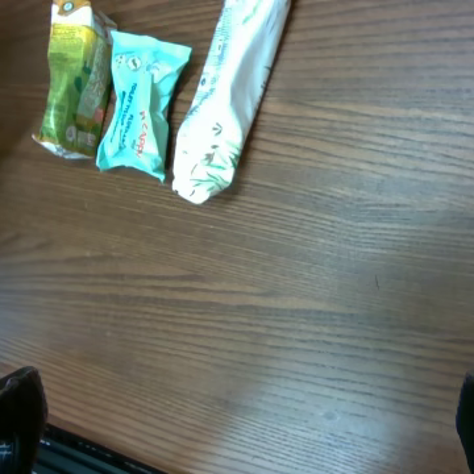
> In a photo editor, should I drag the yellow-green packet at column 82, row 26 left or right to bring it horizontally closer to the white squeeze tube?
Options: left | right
right
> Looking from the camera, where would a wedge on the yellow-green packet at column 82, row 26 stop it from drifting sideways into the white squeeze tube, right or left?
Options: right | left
right
